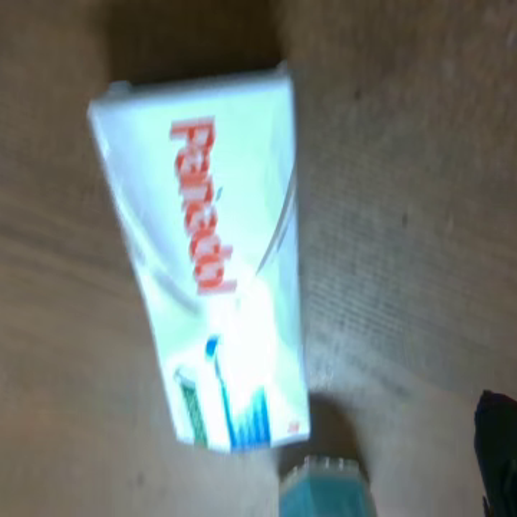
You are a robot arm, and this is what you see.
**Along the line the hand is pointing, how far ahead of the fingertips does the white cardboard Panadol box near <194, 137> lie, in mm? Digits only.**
47

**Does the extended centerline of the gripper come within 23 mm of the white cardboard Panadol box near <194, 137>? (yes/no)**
no

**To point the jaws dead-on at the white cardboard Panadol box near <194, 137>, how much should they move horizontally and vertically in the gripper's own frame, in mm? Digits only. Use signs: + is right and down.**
(-5, -50)

